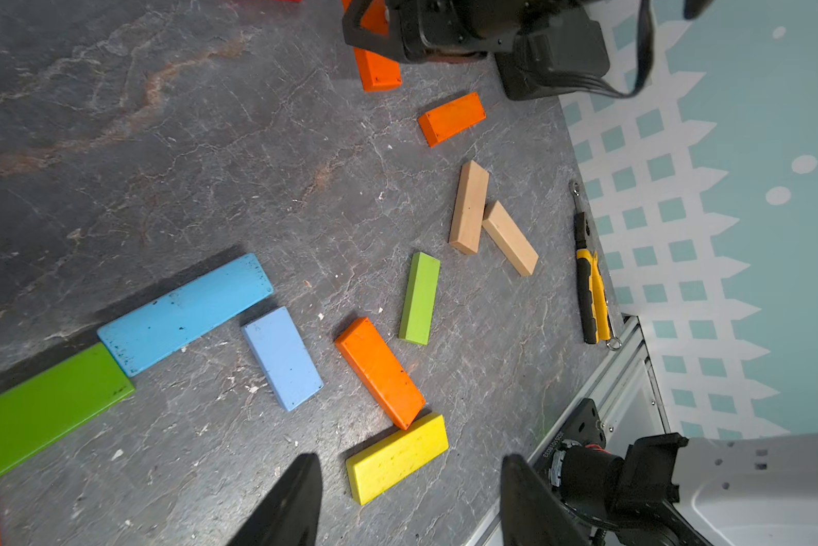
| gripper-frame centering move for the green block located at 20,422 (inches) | left: 6.9 and down: 1.4 |
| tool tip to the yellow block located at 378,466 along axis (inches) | 4.3 |
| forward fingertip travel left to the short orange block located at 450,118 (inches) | 12.5 |
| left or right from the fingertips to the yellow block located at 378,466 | left |
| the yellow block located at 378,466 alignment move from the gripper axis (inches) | left: 0.9 and down: 5.7 |
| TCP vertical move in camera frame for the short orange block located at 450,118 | up |
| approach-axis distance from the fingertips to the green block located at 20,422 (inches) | 1.9 |
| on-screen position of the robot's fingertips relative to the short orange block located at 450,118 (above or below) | below |
